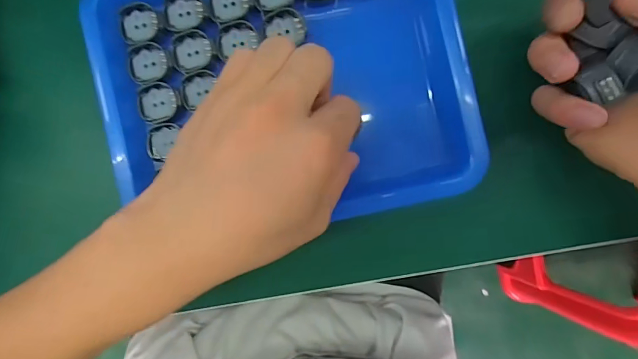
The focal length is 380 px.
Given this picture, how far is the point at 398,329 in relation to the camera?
37.1cm

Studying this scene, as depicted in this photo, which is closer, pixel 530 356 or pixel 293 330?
pixel 293 330

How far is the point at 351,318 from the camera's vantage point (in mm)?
369

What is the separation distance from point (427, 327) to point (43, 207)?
14.31 inches

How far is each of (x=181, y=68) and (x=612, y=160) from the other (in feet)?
0.826

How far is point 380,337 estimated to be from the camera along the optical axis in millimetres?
367

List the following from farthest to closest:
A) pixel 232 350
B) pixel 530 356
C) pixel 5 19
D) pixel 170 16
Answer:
pixel 530 356 > pixel 232 350 > pixel 5 19 > pixel 170 16

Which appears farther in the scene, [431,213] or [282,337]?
[282,337]

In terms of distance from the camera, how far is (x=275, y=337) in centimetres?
35.7

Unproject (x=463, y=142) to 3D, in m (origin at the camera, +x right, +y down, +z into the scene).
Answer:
(0.084, -0.023, 0.236)

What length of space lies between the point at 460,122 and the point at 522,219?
0.084m

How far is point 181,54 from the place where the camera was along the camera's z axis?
0.772 ft

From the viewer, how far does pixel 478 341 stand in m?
1.001

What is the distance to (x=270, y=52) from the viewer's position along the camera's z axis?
183 mm

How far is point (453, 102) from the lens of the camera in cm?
23.6

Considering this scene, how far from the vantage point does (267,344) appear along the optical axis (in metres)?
0.354

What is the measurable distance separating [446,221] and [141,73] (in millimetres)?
225

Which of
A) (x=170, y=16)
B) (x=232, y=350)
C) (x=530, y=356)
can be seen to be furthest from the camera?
(x=530, y=356)

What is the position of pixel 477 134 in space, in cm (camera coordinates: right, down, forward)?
(9.1, -2.7, 23.4)

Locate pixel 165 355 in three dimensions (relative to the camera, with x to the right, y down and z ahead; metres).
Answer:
(-0.147, 0.167, 0.360)

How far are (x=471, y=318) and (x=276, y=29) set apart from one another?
3.134 ft

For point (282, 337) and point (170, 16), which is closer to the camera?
point (170, 16)

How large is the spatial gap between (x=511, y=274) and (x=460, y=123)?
79.9 cm
